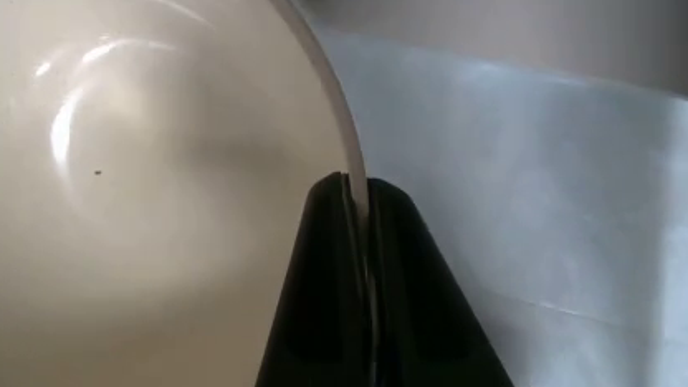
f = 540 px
[request] Depth of the bowl seen at (73,194) from the viewer in centimetres?
[reply] roughly 19.1 cm
[request] Work out how far pixel (538,306) is from the bowl seen at (73,194). In centimetres, please.
[reply] roughly 59.5 cm
[request] Along the viewing direction, how far away is pixel (434,111) in centimetres?
[reply] roughly 67.9 cm
[request] Estimate depth: pixel (440,111). In centimetres, please.
[reply] roughly 67.8 cm
